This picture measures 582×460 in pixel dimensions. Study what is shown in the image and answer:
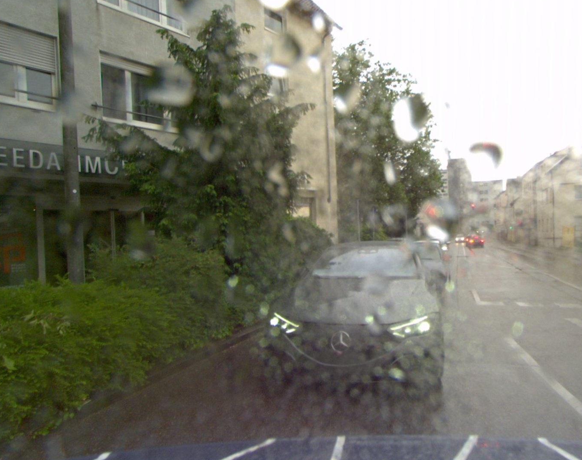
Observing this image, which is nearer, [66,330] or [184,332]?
[66,330]

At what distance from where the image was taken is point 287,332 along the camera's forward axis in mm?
3896

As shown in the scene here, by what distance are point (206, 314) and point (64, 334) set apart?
7.05 ft

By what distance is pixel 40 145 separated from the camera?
872 cm

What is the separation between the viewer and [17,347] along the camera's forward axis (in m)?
3.47

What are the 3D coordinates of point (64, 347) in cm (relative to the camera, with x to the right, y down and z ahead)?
(-200, 107, 386)

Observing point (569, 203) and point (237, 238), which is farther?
point (569, 203)

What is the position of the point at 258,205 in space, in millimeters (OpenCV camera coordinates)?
(-491, -434, 7188)

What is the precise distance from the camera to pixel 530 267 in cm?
1801

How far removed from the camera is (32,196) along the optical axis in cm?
1060

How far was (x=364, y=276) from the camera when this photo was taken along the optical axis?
705 centimetres

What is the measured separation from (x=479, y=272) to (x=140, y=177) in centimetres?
1466

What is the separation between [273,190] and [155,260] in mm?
2860

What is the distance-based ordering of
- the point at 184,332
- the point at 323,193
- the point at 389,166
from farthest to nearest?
the point at 389,166 > the point at 323,193 > the point at 184,332

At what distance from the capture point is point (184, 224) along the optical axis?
674cm

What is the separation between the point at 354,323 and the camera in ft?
12.3

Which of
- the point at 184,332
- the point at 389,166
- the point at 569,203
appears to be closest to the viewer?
the point at 184,332

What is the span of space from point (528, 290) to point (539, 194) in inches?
1500

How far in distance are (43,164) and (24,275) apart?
3.80 metres

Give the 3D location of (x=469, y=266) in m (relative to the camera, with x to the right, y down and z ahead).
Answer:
(9.50, 1.93, 19.43)

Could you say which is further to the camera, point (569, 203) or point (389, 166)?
point (569, 203)

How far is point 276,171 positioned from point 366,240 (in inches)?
544

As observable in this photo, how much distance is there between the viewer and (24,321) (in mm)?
3880
